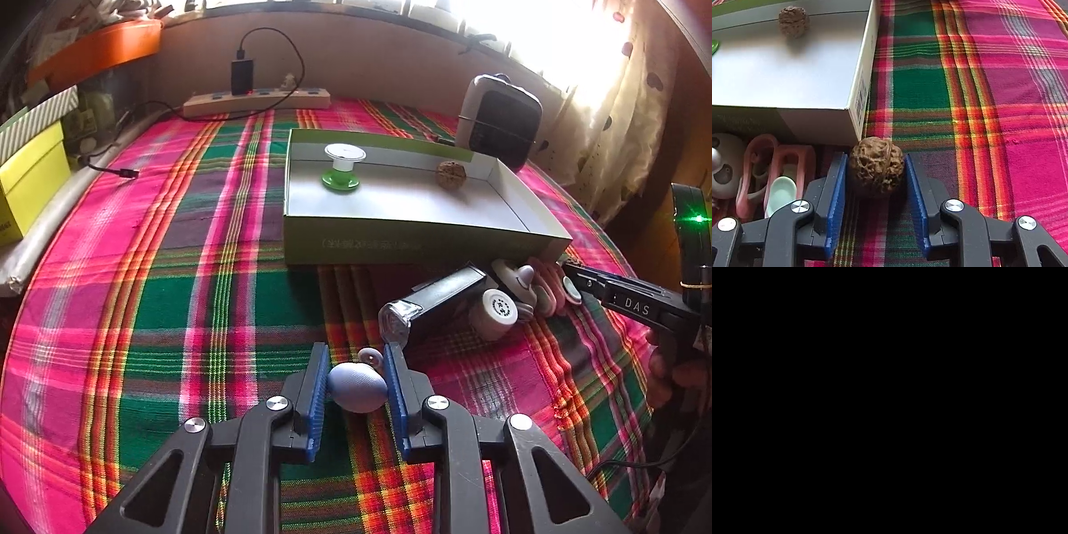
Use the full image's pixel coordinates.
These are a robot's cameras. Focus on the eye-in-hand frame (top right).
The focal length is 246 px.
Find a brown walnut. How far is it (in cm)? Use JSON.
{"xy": [876, 166], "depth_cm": 10.7}
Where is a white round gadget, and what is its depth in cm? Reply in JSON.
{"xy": [718, 164], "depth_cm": 11.6}
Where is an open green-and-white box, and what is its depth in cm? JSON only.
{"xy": [812, 112], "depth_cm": 11.5}
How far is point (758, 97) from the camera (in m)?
0.172
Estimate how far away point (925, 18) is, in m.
0.212
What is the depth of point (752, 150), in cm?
12.5
